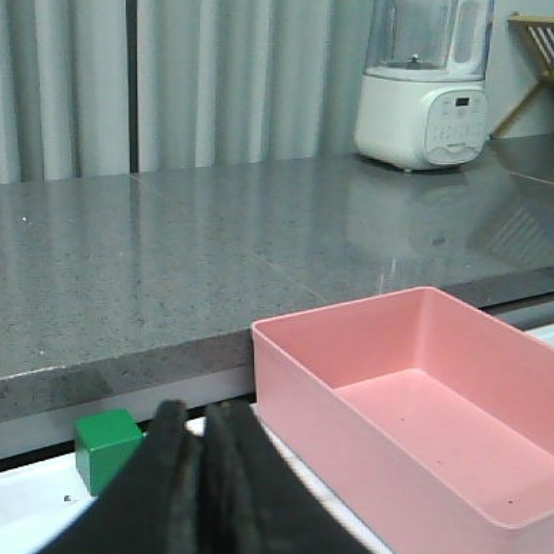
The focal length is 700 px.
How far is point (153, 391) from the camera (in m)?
0.667
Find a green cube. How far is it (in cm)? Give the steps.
Location: (107, 437)
Opposite edges: (76, 462), (138, 431)
Span in pixels = √((138 − 76)² + (462 − 431)²) = 69 px
True span ≈ 6.3 cm
Distance = focal length × true span / span in pixels = 700 × 6.3 / 69 = 63.9 cm
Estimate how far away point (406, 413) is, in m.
0.719
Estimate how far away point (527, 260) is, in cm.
88.8
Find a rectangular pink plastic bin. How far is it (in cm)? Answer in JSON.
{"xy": [501, 463], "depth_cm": 64.9}
